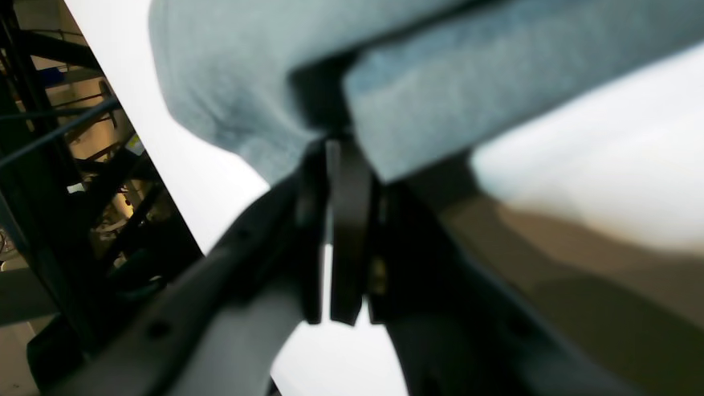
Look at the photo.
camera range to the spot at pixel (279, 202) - 95 mm
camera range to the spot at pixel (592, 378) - 56 mm
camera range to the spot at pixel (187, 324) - 65 mm
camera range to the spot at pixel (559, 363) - 58 mm
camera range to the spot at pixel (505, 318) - 66 mm
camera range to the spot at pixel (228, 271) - 75 mm
